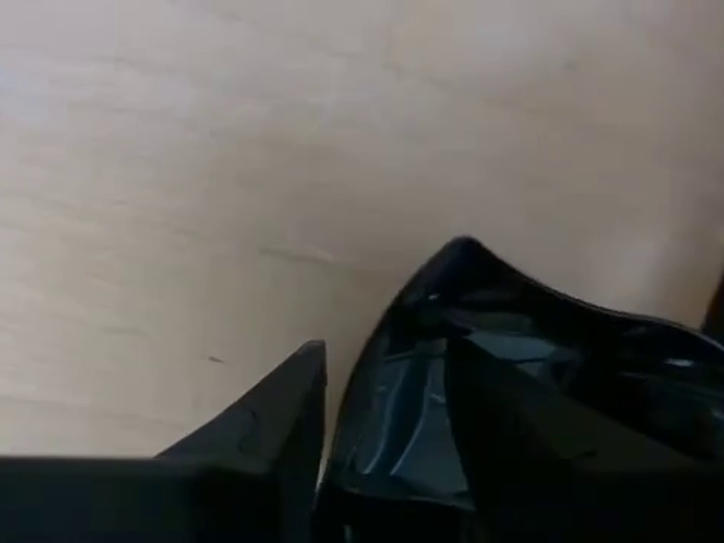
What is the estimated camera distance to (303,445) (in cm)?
7.4

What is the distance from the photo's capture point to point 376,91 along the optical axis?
0.375ft

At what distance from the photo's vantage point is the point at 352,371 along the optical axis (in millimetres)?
124

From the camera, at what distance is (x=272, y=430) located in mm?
64

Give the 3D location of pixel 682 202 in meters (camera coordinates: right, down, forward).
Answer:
(0.084, -0.018, 0.134)

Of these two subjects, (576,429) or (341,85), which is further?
(341,85)

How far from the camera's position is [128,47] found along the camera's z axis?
0.103 meters

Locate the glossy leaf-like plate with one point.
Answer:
(557, 376)

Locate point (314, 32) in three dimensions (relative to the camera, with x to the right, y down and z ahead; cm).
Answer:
(-1.1, -5.3, 10.9)

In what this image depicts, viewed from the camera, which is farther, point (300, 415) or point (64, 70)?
point (64, 70)

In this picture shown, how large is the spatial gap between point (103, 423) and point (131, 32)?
0.306 ft

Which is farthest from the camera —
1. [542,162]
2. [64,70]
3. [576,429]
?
[542,162]

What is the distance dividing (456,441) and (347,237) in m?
0.053

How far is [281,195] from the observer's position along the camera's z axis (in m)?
0.116

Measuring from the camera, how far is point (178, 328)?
0.118 meters

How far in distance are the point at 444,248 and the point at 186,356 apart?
7.0 centimetres

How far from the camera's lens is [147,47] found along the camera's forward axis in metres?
0.104

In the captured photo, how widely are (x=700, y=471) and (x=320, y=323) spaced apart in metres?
0.091
